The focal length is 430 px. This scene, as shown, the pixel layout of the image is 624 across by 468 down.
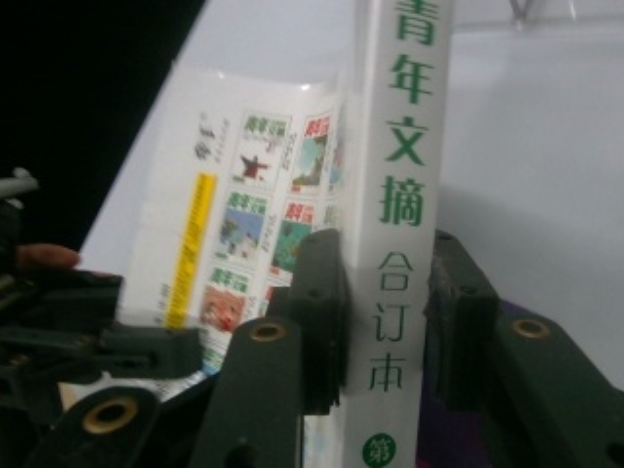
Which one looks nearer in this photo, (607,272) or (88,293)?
(607,272)

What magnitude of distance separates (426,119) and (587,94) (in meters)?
0.151

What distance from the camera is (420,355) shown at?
0.283 feet

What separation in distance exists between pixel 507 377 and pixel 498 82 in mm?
198

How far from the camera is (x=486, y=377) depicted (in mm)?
74

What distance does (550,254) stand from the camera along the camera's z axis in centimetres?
17.4

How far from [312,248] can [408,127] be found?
0.120ft

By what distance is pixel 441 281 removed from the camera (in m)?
0.083

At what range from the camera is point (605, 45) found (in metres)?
0.189

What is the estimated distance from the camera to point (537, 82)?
0.205 m

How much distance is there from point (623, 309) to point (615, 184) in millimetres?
52

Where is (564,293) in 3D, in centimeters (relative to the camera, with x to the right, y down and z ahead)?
(10.3, 2.4, 16.6)

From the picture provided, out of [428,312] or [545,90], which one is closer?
[428,312]

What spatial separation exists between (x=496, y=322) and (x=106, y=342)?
16.9cm

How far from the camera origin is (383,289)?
86mm

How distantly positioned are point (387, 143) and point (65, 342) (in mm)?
168

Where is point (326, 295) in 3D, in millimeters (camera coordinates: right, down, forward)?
(3, 11, 79)

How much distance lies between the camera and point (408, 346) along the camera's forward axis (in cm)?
8.6

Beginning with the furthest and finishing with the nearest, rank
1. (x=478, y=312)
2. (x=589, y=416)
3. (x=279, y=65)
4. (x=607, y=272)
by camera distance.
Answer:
(x=279, y=65) > (x=607, y=272) > (x=478, y=312) > (x=589, y=416)

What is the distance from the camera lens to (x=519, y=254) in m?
0.182

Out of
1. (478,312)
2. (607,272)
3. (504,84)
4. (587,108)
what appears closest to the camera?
(478,312)

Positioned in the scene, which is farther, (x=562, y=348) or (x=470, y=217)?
(x=470, y=217)

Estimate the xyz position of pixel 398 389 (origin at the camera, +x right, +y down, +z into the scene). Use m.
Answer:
(0.018, 0.032, 0.086)
